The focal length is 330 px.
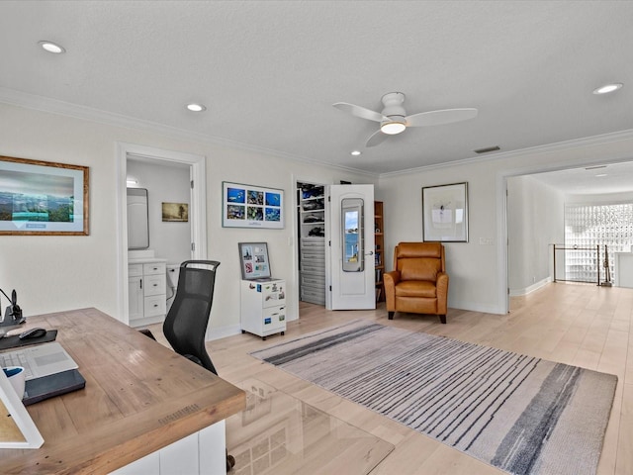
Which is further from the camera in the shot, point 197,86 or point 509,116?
point 509,116

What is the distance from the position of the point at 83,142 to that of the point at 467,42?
309cm

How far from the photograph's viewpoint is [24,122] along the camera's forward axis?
2604 millimetres

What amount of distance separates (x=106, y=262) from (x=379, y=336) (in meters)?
2.88

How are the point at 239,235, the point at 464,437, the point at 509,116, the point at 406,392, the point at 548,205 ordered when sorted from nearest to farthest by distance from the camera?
the point at 464,437 → the point at 406,392 → the point at 509,116 → the point at 239,235 → the point at 548,205

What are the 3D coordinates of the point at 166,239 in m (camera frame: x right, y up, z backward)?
(-2.32, -0.04, -5.08)

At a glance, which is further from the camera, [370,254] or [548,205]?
[548,205]

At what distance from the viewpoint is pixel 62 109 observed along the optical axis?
274 cm

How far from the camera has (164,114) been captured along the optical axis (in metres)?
3.01

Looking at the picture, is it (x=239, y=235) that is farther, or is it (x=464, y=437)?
(x=239, y=235)

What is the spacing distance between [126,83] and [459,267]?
15.9 feet

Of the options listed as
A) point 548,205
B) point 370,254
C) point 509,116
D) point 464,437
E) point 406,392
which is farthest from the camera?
point 548,205

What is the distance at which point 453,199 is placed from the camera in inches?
203

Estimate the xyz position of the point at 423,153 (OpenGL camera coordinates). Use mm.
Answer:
(1488, 1159, -4555)

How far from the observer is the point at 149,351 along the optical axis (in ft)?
3.99

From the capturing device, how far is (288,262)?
14.9 feet

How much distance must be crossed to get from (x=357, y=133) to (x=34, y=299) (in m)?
3.30

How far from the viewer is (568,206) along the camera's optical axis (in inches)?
357

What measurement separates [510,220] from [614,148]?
2.35 metres

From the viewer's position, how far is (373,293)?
5.17 meters

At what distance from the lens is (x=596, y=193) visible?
28.7 feet

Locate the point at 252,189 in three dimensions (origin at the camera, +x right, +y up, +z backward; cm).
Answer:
(-80, 60, -412)

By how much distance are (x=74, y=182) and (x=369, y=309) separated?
4.06 m
